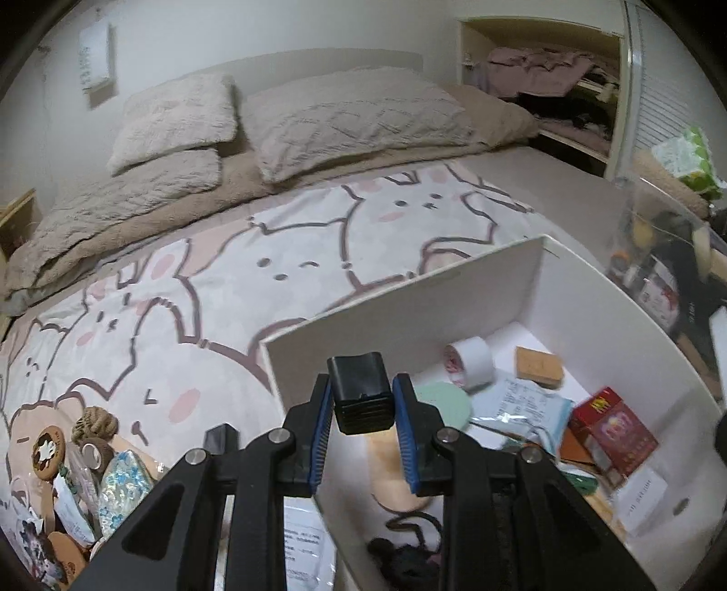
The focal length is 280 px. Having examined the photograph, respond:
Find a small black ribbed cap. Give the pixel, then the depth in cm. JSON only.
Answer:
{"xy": [361, 393], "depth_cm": 10.5}

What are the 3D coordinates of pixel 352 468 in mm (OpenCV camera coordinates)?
(-6, 123, 196)

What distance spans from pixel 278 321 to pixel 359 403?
22.6 centimetres

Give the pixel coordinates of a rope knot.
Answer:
(93, 425)

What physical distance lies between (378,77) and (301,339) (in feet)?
3.048

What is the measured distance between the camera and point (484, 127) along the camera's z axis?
0.705 metres

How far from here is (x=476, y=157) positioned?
2.197 feet

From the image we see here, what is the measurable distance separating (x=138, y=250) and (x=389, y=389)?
61.9 centimetres

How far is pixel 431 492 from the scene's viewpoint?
6.5 centimetres

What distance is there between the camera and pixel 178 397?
0.789 ft

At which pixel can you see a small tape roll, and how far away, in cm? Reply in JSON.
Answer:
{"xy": [470, 364], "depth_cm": 21.2}

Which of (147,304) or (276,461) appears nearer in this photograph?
(276,461)

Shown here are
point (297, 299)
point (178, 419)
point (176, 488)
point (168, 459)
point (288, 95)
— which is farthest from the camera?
point (288, 95)

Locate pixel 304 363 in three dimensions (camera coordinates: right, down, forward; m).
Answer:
(-0.036, 0.033, 0.174)

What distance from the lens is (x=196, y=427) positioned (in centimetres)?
21.7

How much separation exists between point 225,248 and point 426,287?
36.6cm

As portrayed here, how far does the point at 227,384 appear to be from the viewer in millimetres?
252

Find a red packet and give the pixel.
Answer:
(611, 428)

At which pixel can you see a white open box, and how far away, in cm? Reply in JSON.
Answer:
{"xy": [455, 291], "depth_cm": 20.1}

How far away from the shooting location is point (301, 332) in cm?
15.7

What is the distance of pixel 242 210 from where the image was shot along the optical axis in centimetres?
52.6

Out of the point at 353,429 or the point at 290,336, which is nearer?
the point at 353,429
